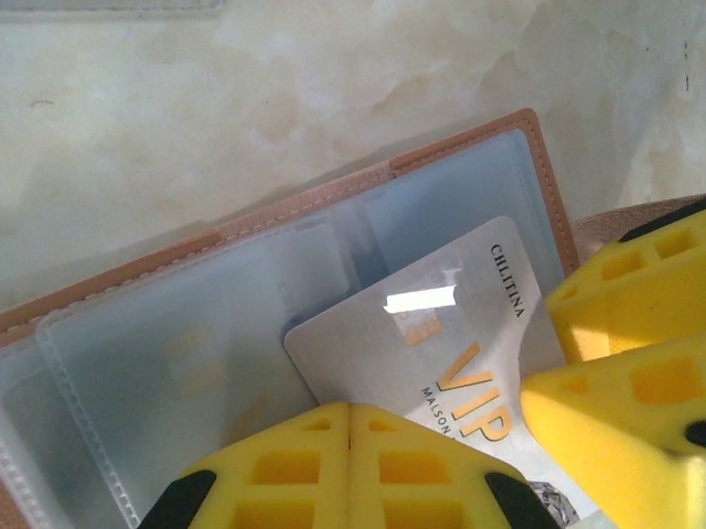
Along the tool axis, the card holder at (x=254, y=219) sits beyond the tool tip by 18 millimeters.
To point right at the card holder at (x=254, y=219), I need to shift 20 millimeters left and 41 millimeters up.
